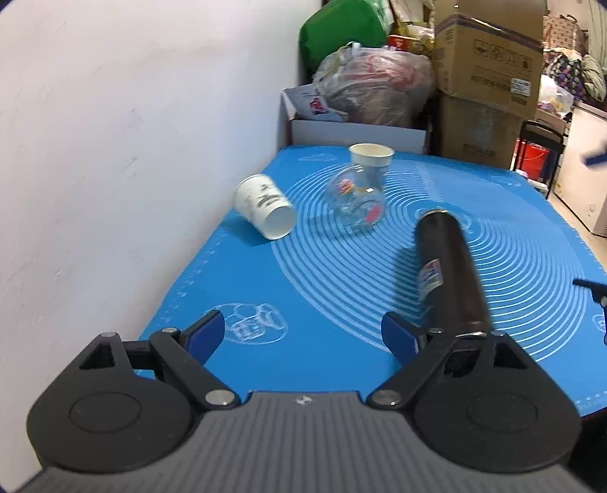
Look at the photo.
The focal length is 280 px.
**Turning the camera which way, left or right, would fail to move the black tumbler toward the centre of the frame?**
left

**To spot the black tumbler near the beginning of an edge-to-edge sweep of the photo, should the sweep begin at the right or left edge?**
right

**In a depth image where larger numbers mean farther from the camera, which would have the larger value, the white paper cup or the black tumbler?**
the white paper cup

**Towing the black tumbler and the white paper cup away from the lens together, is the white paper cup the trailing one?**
no

